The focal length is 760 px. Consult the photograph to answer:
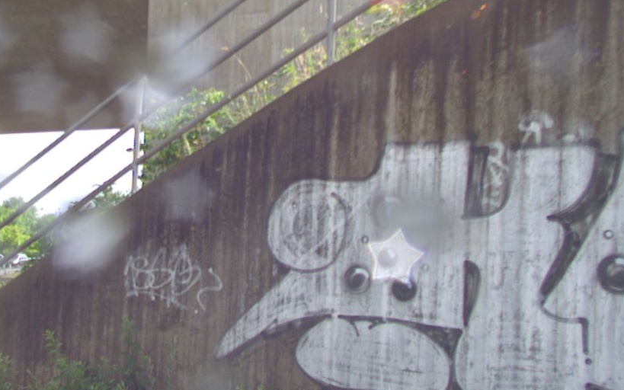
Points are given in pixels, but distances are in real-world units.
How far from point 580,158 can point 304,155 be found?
1.95 meters

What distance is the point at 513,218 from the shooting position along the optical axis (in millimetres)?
5544

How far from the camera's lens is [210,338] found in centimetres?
641

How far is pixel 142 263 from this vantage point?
671cm

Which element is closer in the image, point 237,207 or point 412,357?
point 412,357

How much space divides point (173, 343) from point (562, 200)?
321 centimetres

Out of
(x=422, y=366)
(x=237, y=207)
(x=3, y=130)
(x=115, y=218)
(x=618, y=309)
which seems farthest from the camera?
(x=3, y=130)

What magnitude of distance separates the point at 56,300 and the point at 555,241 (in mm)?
4359

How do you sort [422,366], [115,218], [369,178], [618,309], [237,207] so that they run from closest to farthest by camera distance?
[618,309]
[422,366]
[369,178]
[237,207]
[115,218]

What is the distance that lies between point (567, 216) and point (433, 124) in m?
1.09

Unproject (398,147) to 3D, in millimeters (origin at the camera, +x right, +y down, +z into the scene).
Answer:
(601, -335, 5921)

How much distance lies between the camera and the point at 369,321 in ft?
19.4

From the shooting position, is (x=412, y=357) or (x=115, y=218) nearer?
(x=412, y=357)

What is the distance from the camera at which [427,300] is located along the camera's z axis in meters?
5.72

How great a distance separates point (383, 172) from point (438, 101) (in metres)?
0.62

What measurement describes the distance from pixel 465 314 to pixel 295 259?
1.35 m

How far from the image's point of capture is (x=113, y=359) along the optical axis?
264 inches

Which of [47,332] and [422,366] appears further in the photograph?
[47,332]

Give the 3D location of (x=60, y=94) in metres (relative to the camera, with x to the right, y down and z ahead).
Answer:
(-5.58, -2.24, 16.47)

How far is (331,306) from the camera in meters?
6.02

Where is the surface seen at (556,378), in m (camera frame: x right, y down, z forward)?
(1.54, 1.16, 5.32)

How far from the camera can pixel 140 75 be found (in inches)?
279

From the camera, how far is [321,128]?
624cm
